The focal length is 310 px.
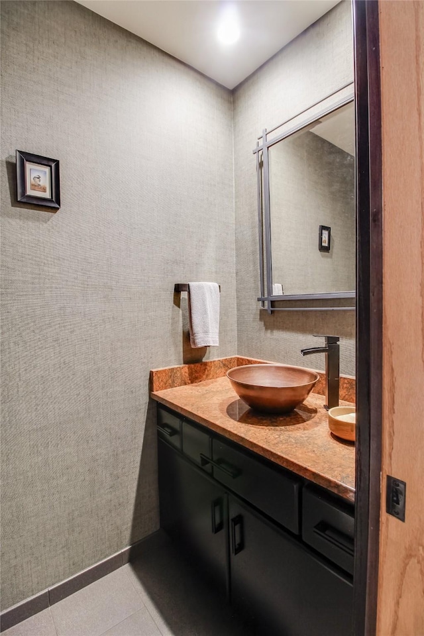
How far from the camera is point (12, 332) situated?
122 cm

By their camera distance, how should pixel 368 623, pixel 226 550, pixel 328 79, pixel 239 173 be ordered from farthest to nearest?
pixel 239 173 > pixel 328 79 > pixel 226 550 > pixel 368 623

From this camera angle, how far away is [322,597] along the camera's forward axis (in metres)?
0.84

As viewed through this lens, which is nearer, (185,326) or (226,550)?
(226,550)

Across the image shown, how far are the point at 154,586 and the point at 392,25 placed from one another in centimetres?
195

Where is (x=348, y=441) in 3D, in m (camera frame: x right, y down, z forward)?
(0.44, 0.40, 1.00)

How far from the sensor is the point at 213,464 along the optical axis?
1209 mm

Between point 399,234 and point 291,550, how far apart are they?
93 centimetres

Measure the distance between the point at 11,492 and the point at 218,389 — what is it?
954mm

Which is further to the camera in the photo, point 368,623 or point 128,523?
point 128,523

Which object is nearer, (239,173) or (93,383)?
(93,383)

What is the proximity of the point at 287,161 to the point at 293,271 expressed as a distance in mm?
557

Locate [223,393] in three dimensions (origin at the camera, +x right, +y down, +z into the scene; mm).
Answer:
(57, 371, 1543)

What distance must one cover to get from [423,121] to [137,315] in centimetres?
132

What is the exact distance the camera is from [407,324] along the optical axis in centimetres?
45

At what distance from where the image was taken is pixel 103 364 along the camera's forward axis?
4.73 ft

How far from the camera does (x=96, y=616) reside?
1.26 metres

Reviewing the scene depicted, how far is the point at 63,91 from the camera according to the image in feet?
4.36

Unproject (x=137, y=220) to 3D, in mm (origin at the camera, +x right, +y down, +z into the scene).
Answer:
(-367, -478, 1537)

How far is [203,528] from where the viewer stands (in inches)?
51.4

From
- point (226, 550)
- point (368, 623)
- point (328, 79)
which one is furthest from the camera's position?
point (328, 79)

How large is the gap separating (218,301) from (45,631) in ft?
5.07

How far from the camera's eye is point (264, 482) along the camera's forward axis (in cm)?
99
